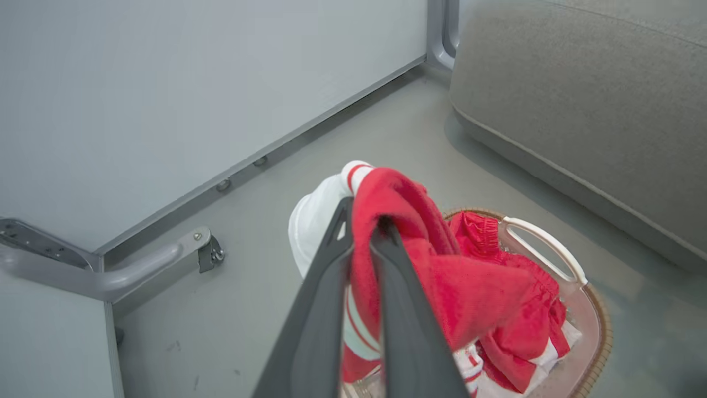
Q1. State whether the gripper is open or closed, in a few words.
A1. Closed, pinching red and white fabric.

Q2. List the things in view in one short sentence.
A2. There is a gripper, red and white clothing, a basket with a white handle, a grey upholstered block, and pale grey panels with a metal leg on a grey floor.

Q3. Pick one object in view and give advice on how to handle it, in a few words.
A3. Lift the basket by its white handle.

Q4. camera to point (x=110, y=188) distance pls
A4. Somewhere near 488 mm.

